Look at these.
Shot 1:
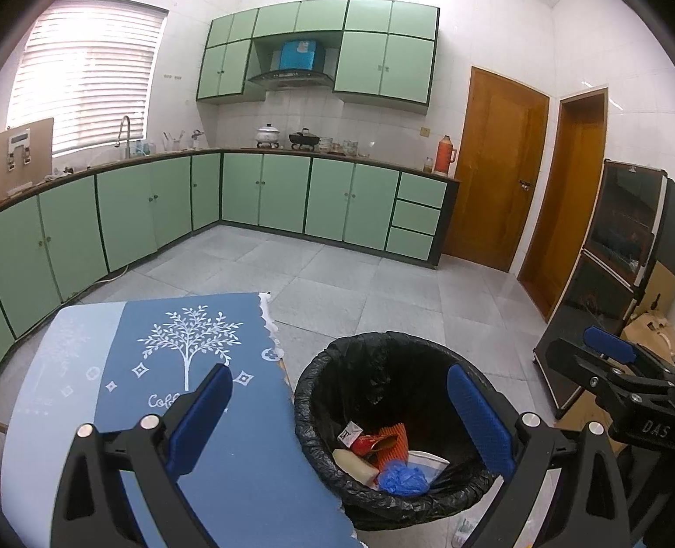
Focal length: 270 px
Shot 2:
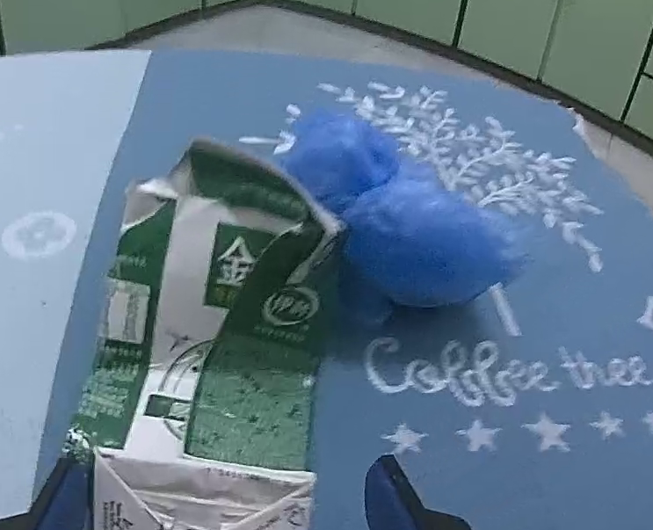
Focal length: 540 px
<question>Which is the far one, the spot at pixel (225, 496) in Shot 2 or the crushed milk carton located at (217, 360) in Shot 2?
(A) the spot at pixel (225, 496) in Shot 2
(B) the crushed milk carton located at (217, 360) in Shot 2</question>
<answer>(B)</answer>
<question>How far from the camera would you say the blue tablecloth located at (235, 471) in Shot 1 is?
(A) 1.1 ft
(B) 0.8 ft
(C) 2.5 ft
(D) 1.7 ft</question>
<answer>(B)</answer>
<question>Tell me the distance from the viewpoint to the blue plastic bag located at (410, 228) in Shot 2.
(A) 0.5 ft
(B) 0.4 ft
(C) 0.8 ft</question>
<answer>(A)</answer>
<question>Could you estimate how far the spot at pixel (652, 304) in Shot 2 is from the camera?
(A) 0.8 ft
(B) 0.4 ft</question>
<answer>(A)</answer>
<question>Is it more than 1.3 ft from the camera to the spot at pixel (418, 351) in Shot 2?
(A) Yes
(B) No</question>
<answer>(B)</answer>
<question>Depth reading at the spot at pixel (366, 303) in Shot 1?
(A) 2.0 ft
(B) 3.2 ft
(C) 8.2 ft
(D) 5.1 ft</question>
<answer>(D)</answer>
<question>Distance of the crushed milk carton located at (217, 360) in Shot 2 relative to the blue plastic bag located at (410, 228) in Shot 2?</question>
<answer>0.2 ft</answer>
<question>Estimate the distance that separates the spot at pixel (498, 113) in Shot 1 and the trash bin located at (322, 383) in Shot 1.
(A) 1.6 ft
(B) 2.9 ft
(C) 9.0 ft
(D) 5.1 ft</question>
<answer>(C)</answer>
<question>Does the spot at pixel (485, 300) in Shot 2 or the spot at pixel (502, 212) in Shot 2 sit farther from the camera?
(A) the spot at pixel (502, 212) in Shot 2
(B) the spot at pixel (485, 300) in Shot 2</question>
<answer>(A)</answer>
